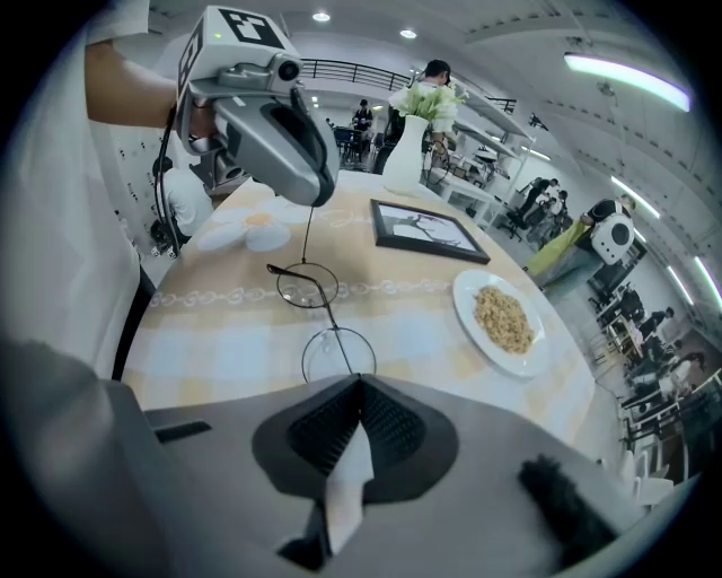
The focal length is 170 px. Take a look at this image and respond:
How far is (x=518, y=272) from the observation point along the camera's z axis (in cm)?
27.6

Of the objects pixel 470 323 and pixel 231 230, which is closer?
pixel 470 323

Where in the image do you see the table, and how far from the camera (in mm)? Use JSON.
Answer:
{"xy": [225, 338], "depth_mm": 113}

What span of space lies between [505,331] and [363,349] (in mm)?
155

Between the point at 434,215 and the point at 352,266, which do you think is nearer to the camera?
the point at 352,266

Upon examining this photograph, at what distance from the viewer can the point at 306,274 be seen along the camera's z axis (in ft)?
0.57

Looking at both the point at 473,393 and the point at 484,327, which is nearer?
the point at 473,393

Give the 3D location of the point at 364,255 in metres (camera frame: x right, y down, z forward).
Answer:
(-0.001, -0.044, 0.214)

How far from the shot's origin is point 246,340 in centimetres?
11.7

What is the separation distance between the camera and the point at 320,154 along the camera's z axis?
10.1cm

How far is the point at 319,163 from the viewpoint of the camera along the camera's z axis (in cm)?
9.8

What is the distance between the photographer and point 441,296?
18.9cm

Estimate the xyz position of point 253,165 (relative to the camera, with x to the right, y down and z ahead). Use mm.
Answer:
(-74, -82, 84)

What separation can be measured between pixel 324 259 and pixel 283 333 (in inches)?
3.95

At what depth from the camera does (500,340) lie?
0.14 m

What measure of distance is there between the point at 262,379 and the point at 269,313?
57 millimetres

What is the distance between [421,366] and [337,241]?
183 mm

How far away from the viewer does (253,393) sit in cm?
9.4
